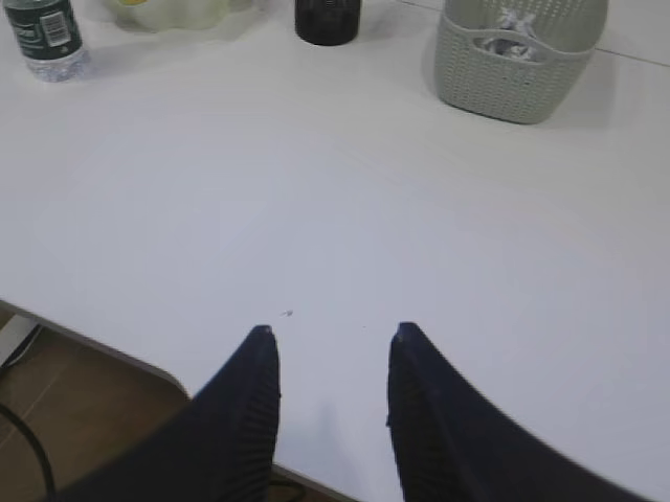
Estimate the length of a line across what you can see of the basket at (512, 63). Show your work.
Physical span ≈ 14.1 cm
Edges: (434, 62), (588, 62)
Span in pixels = 588 − 434 = 154 px
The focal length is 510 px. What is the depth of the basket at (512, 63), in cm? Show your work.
Distance from the camera = focal length × physical span ÷ span in pixels = 510 × 14.1 ÷ 154 = 46.7 cm
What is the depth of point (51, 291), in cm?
38.6
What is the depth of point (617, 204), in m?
0.465
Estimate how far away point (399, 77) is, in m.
0.579
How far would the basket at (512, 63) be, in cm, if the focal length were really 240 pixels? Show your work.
Distance from the camera = focal length × physical span ÷ span in pixels = 240 × 14.1 ÷ 154 = 22.0 cm
